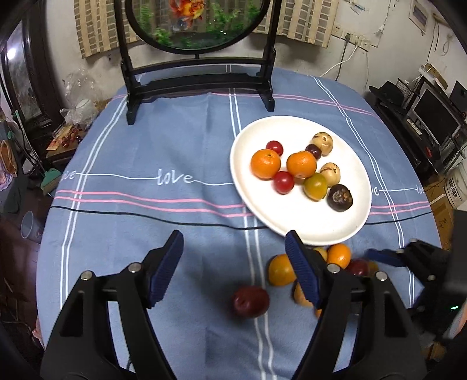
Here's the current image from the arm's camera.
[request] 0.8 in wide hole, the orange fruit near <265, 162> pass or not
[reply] no
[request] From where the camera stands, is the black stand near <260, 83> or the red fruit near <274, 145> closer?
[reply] the red fruit
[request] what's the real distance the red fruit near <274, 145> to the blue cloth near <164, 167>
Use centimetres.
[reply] ~18.6 cm
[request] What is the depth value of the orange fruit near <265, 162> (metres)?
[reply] ~0.254 m
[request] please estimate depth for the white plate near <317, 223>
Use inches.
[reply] ~9.6 in
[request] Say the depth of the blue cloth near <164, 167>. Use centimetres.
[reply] ~28.3 cm
